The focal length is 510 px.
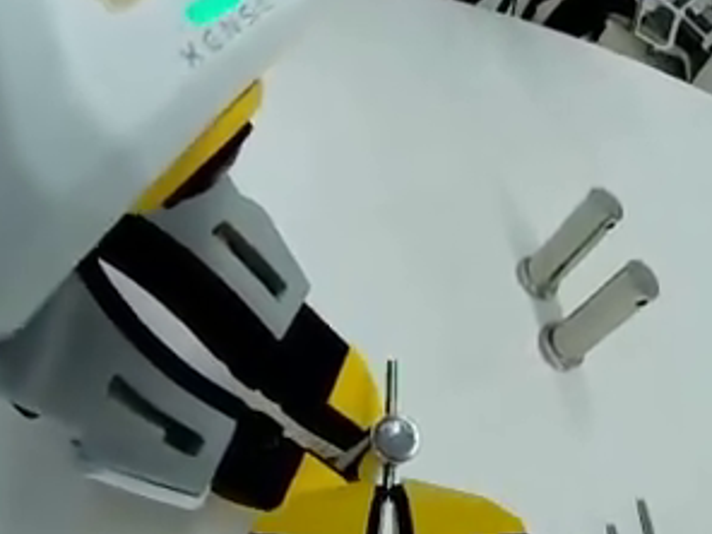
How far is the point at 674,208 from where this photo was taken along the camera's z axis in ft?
1.18

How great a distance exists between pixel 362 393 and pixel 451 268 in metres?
0.11

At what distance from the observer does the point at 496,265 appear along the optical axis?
259mm

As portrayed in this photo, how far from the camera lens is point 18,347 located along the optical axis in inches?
3.25

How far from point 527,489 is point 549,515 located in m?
0.02

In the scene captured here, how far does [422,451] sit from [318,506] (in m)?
0.10

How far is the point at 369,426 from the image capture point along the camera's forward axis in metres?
0.15

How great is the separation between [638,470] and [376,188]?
20.0 centimetres

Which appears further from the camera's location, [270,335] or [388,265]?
[388,265]

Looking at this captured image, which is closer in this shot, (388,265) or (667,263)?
(388,265)

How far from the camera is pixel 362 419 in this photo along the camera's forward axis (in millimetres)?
151

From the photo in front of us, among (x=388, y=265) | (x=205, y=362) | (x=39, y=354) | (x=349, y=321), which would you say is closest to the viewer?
(x=39, y=354)

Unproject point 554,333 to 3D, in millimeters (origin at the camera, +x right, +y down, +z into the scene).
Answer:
(96, 32, 234)

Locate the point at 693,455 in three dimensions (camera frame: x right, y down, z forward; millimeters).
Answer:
(187, 106, 224)

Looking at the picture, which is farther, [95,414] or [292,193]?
[292,193]

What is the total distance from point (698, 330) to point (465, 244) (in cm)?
18.0

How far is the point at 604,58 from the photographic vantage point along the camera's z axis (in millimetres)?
500

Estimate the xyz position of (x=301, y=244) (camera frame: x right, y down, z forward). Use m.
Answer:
(-0.025, -0.010, 0.233)

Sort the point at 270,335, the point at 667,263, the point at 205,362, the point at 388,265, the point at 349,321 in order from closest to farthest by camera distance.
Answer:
the point at 270,335, the point at 205,362, the point at 349,321, the point at 388,265, the point at 667,263

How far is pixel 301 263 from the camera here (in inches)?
8.92

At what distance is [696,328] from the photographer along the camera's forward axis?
0.28 metres

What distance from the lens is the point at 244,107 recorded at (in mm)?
68

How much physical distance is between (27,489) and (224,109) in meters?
0.16
